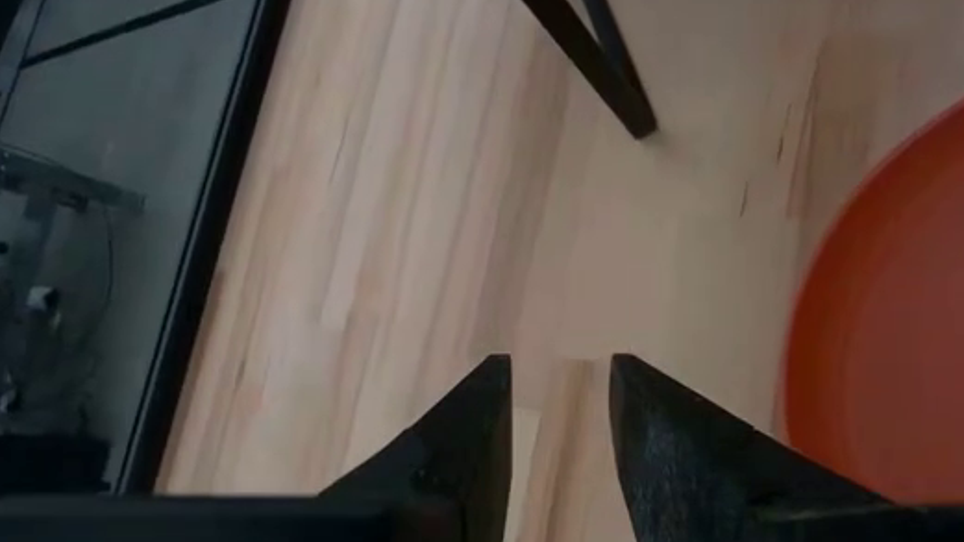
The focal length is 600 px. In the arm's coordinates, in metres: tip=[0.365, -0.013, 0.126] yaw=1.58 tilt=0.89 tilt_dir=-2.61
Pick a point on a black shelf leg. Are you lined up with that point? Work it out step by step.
Black shelf leg: at (570, 37)
Going straight down, the gripper lands at: (743, 457)
Error right in the image ≈ -0.017 m
Error up in the image ≈ 0.129 m
Image right, in the arm's axes = (cos(yaw), sin(yaw)) = (cos(1.58), sin(1.58)) = (-0.009, 1.000)
Image up, in the arm's axes = (-sin(yaw), cos(yaw)) = (-1.000, -0.009)
Move = error right * image right + error up * image up = -0.017 * (-0.009, 1.000) + 0.129 * (-1.000, -0.009) = (-0.129, -0.018) m
New position = tip + move = (0.365, -0.013) + (-0.129, -0.018) = (0.236, -0.031) m
Distance to move = sqrt((-0.129)^2 + (-0.018)^2) = 0.130 m
Lined up (within 0.02 m)? 0.130 >= 0.02, so no
